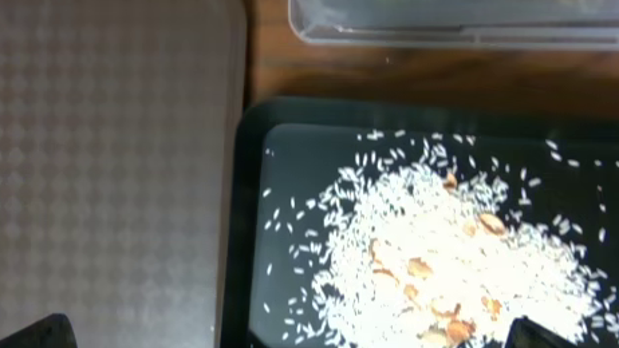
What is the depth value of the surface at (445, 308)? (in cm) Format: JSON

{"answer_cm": 27.2}

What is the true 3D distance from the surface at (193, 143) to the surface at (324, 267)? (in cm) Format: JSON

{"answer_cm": 12.1}

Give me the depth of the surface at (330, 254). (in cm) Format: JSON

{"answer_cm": 28.3}

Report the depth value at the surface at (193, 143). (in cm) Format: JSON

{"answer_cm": 29.3}

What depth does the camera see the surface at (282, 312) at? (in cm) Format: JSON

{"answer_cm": 28.4}

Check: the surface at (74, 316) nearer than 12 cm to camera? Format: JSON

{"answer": false}

